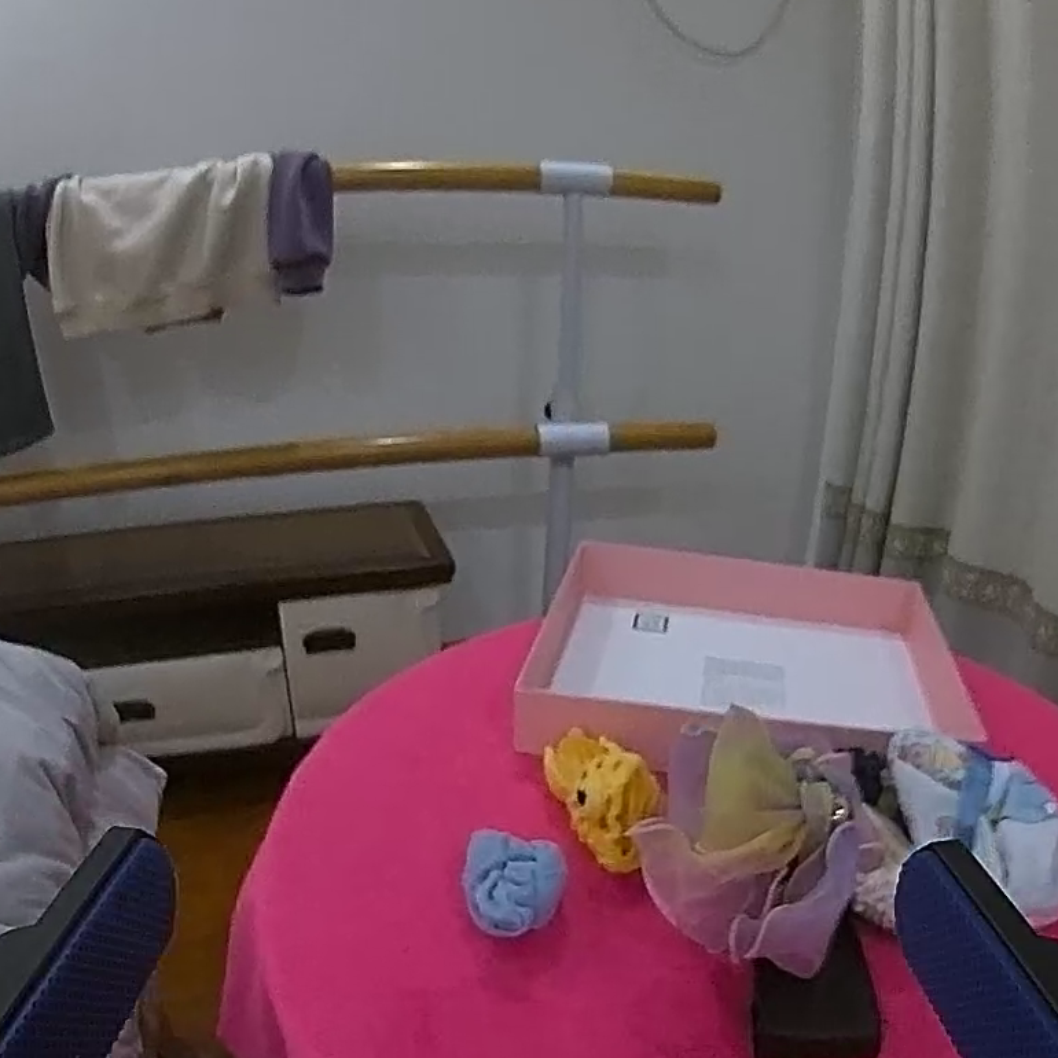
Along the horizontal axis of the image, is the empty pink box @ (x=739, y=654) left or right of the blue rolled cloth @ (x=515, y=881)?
right
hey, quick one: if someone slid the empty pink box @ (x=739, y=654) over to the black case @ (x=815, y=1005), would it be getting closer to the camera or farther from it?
closer
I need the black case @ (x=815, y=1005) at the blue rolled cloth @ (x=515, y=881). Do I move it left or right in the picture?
left
